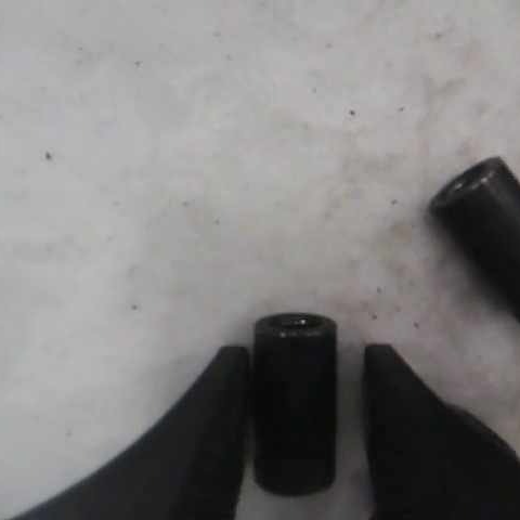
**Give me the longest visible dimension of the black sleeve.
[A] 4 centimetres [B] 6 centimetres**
A

